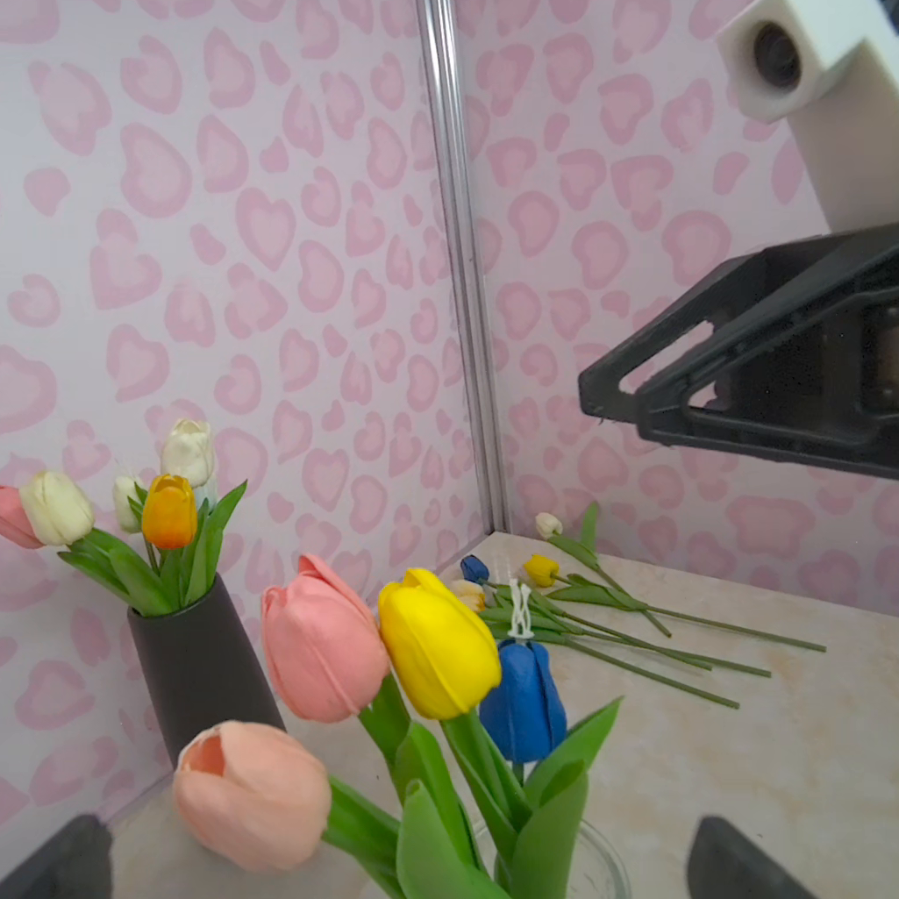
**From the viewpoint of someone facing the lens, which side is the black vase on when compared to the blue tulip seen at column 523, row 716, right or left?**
right

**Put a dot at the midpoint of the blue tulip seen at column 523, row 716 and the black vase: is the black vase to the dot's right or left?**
left

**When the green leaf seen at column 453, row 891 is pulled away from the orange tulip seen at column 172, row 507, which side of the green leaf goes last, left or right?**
left

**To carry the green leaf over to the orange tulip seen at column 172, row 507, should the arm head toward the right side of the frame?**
no

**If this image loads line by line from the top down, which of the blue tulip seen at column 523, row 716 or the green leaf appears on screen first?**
the blue tulip

